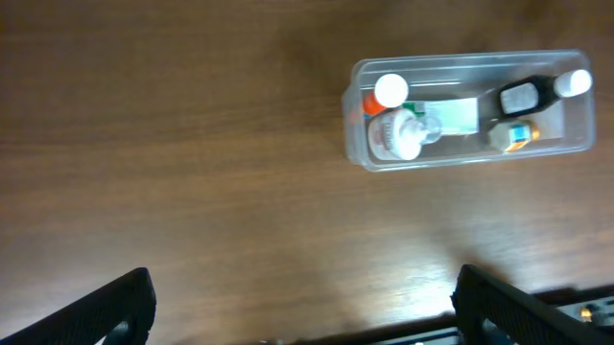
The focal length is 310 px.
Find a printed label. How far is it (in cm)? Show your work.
Pixel: (519, 97)
Opposite edges: (502, 103), (537, 93)
Span in pixels = √((537 − 502)² + (103 − 93)²) = 36 px
True span ≈ 5.1 cm
Depth = focal length × true span / span in pixels = 310 × 5.1 / 36 = 43.9 cm
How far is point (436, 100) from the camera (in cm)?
48.3
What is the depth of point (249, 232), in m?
0.444
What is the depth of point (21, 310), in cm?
40.2
